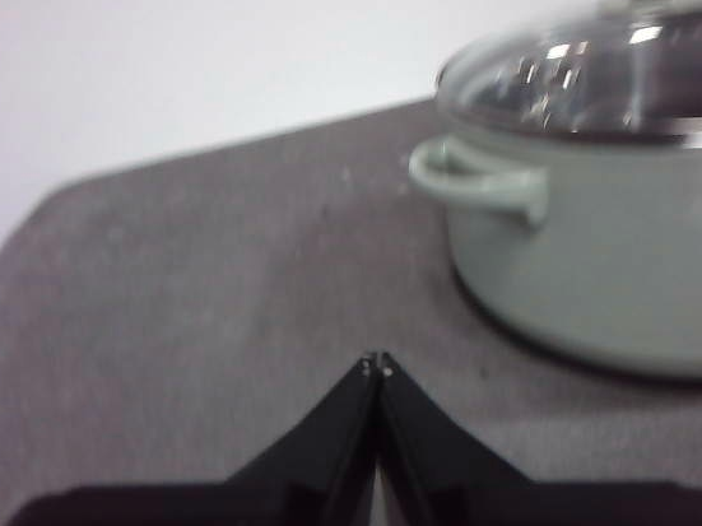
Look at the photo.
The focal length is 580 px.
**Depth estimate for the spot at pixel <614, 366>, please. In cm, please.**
Somewhere near 27.7 cm.

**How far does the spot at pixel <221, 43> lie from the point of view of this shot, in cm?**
That's 71.0 cm.

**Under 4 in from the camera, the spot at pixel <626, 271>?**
nope

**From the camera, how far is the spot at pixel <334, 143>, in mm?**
Roughly 682 mm from the viewpoint.

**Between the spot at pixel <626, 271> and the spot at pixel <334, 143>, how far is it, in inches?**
Close to 19.1 in.

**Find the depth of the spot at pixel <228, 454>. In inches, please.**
Roughly 12.0 in.

